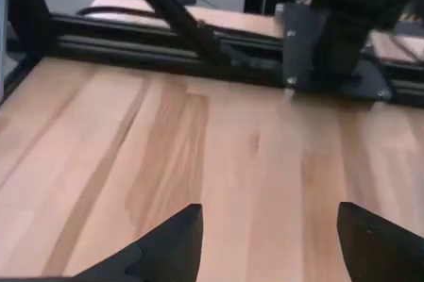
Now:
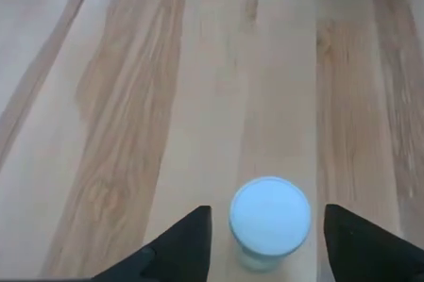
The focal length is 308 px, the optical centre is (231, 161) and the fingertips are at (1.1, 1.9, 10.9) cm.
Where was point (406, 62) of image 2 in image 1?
[363, 187]
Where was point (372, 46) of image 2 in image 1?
[339, 175]
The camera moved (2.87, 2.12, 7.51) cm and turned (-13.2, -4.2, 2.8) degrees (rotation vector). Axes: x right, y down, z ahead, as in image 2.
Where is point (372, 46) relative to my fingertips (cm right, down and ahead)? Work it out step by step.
Same point in image 1: (339, 175)
Lens distortion: small
Without the rotation = (339, 175) rotated by (13.2, 4.2, -2.8) degrees = (366, 97)
Shift in y = 97 − 46 = 51 px
Pixels from centre = 97 − 161 = -64 px
Depth = (focal length × move down − pixels from centre × move ahead) ÷ shift = (308 × 2.12 − (-64) × 7.51) ÷ 51 = (652.96 − (-480.64)) ÷ 51 = 1133.6 ÷ 51 = 22.2 cm
Right of the camera ≈ 10.3 cm
Down from the camera ≈ -8.4 cm
From the fingertips = (right, down, depth) − fingertips = (10.3, -8.4, 22.2) − (1.1, 1.9, 10.9) = (9.2, -10.3, 11.3) cm
Between the fingers? no
